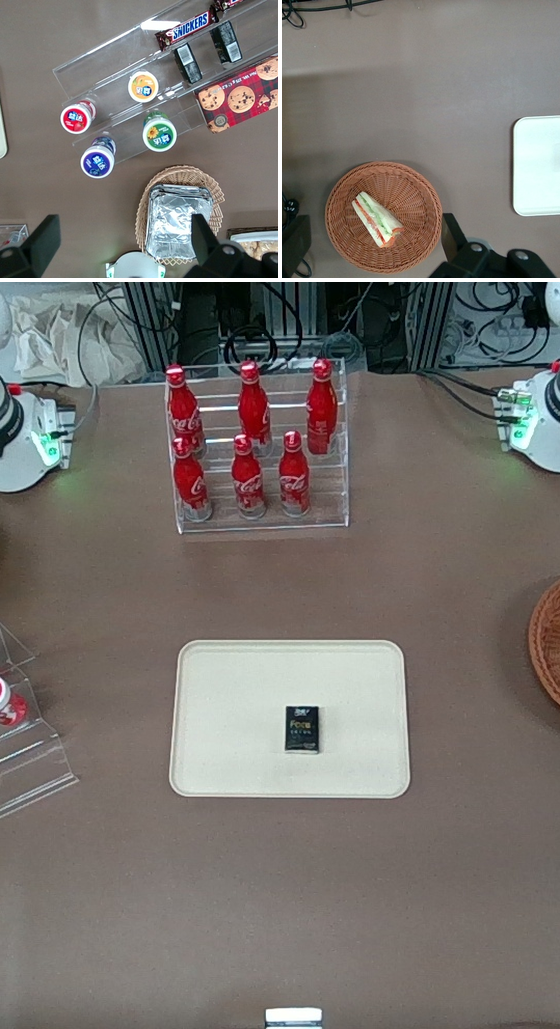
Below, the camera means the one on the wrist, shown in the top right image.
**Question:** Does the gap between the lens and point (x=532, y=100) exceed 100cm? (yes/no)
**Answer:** no

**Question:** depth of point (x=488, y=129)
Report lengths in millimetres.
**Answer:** 600mm

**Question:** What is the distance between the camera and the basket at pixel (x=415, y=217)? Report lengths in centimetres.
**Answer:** 60cm

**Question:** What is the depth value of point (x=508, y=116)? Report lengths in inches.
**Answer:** 24in

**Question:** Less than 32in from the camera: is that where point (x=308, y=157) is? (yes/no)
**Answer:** yes

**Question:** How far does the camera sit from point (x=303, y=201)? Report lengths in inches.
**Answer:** 23in

